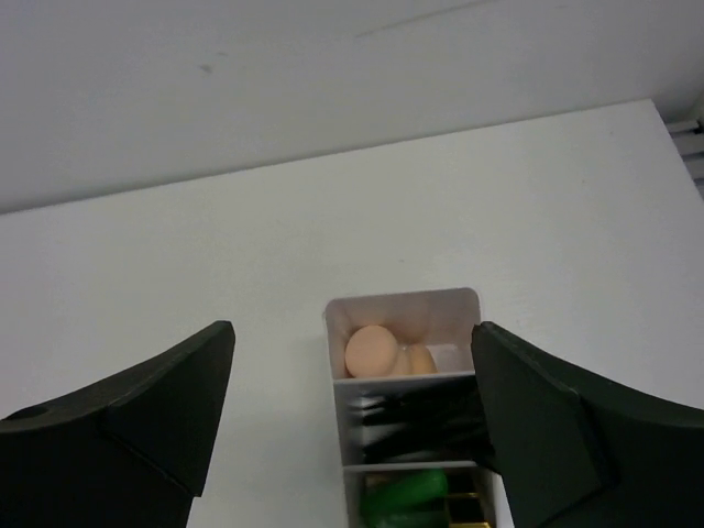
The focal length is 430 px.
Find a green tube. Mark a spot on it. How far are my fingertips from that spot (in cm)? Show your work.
Where the fingertips would meet: pixel (351, 332), depth ≈ 14.9 cm
Green tube: pixel (399, 495), depth ≈ 27.1 cm
Forward = object depth - fingertip depth = 27.1 - 14.9 = 12.2 cm
Right of the fingertips ≈ 2.8 cm
Down from the fingertips ≈ 12.1 cm
Total distance = √(forward² + right² + down²) = √(12.2² + 2.8² + 12.1²) = 17.4 cm
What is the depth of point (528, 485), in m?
0.103
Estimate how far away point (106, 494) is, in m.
0.073
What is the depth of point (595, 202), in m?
0.410
